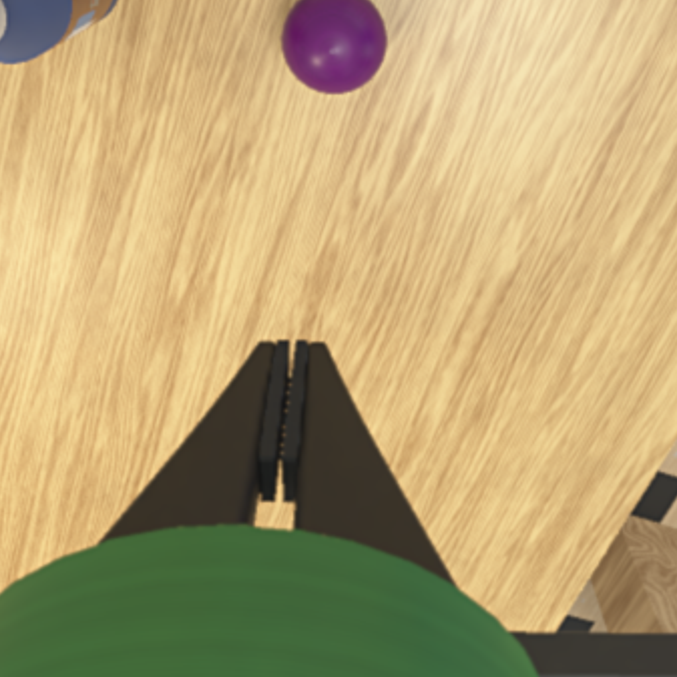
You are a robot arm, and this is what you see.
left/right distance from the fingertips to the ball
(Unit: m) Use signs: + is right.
0.001
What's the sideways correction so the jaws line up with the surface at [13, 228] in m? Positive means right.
-0.203
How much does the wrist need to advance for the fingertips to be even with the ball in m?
0.280
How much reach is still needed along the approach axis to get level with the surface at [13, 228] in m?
0.332
